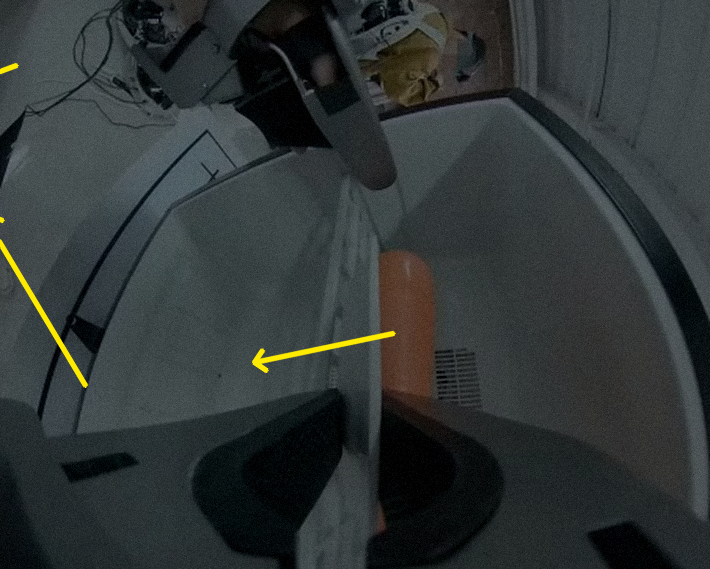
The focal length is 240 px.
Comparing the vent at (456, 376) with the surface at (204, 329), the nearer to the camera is the vent at (456, 376).
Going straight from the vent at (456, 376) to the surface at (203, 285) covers 355 mm.
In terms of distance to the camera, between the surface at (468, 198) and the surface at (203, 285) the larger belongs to the surface at (203, 285).
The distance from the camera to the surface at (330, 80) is 101 mm.
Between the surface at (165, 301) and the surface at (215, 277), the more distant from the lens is the surface at (215, 277).
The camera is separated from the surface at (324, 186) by 224 mm.
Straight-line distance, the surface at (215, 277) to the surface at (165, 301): 83 mm.
